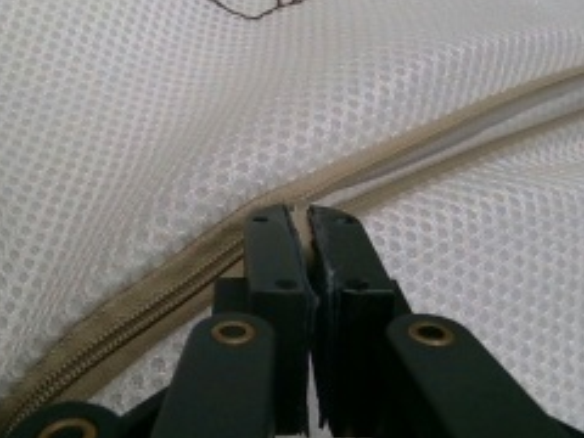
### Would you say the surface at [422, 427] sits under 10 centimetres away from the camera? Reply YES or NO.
YES.

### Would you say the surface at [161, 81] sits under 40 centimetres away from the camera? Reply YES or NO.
YES.

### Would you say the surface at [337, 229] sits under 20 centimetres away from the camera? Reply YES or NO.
YES.

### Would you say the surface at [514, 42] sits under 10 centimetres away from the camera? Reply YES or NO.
NO.

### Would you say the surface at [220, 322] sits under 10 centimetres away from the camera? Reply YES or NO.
YES.

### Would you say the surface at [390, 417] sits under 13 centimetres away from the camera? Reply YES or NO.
YES.

